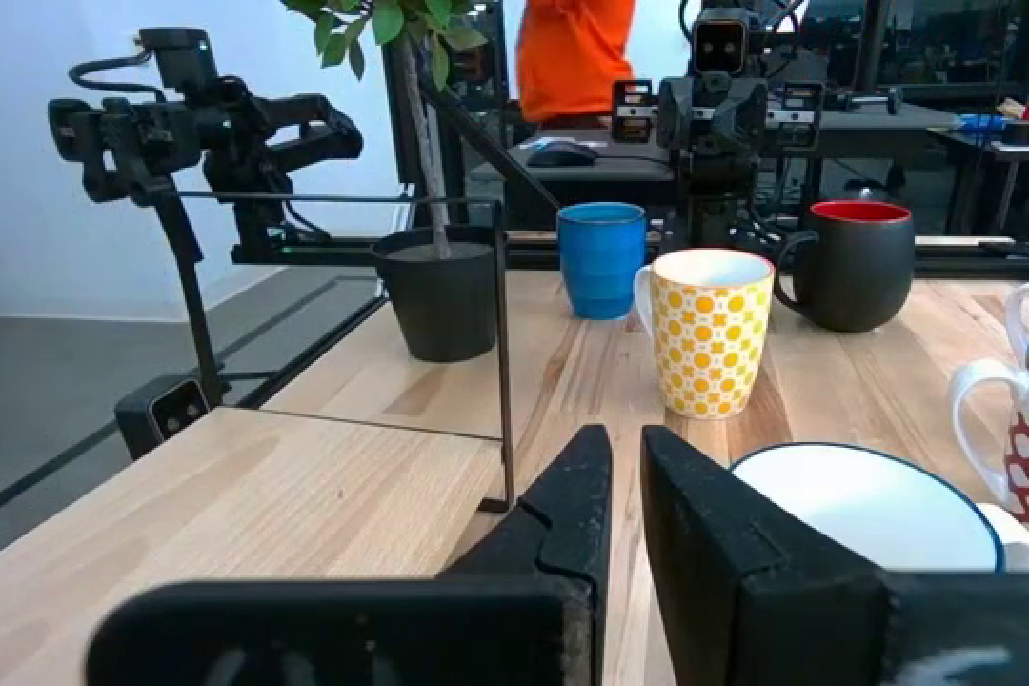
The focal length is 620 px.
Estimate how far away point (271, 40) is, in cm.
258.1
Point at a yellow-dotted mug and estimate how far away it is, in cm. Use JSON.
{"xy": [702, 288], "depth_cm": 39.8}
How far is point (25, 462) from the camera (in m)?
1.733
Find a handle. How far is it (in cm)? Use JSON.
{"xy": [986, 370], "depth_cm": 31.0}
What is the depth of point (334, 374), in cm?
53.0
